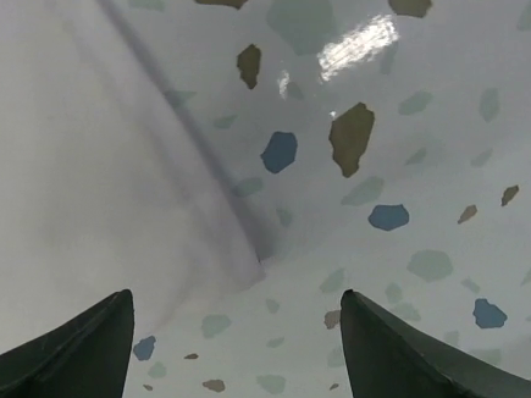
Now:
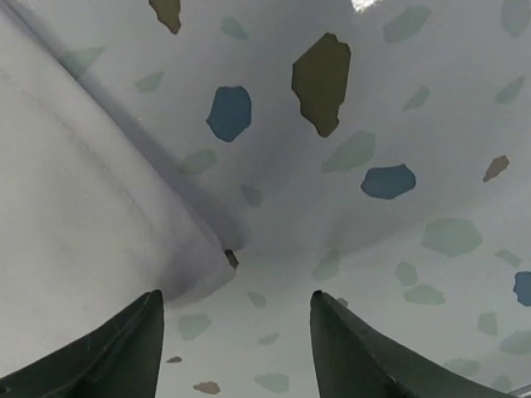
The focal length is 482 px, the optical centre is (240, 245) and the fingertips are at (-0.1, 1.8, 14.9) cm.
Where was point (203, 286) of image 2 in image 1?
[233, 289]
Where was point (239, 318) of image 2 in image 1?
[255, 321]
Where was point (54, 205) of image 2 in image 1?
[127, 207]
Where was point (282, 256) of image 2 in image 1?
[300, 270]
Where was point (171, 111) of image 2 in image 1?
[236, 145]
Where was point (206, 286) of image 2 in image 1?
[235, 289]
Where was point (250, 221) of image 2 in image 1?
[280, 238]
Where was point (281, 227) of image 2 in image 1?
[303, 245]
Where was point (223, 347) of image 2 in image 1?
[236, 347]
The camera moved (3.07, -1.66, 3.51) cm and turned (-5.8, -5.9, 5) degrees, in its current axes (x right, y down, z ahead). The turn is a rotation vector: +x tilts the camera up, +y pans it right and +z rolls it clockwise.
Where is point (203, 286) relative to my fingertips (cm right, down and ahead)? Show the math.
Same point in image 1: (233, 289)
Lens distortion: small
Without the rotation = (233, 289) rotated by (5.8, 5.9, -5) degrees = (284, 238)
Disparity in x = 284 - 203 = 81 px
Pixels from centre = 284 - 240 = 44 px
Depth = (focal length × move right - pixels from centre × move ahead) / disparity = (482 × 3.07 - 44 × 3.51) / 81 = (1479.74 - 154.44) / 81 = 1325.3 / 81 = 16.4 cm
Right of the camera = (x - centre x) × depth / focal length = (203 - 240) × 16.4 / 482 = -1.3 cm
Down from the camera = (y - centre y) × depth / focal length = (286 - 245) × 16.4 / 482 = 1.4 cm
Offset = (right, down, depth) - fingertips = (-1.3, 1.4, 16.4) - (-0.1, 1.8, 14.9) = (-1.2, -0.4, 1.5) cm
If I closed now, would that point be between the fingertips? maybe
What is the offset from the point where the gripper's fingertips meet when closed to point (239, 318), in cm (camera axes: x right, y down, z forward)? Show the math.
Same point in image 1: (255, 321)
Lens distortion: small
Without the rotation = (255, 321) rotated by (5.8, 5.9, -5) degrees = (309, 268)
Disparity in x = 309 - 239 = 70 px
Pixels from centre = 309 - 240 = 69 px
Depth = (focal length × move right - pixels from centre × move ahead) / disparity = (482 × 3.07 - 69 × 3.51) / 70 = (1479.74 - 242.19) / 70 = 1237.55 / 70 = 17.7 cm
Right of the camera = (x - centre x) × depth / focal length = (239 - 240) × 17.7 / 482 = 0.0 cm
Down from the camera = (y - centre y) × depth / focal length = (318 - 245) × 17.7 / 482 = 2.7 cm
Offset = (right, down, depth) - fingertips = (0.0, 2.7, 17.7) - (-0.1, 1.8, 14.9) = (0.1, 0.9, 2.8) cm
If I closed now, would that point be between the fingertips? no
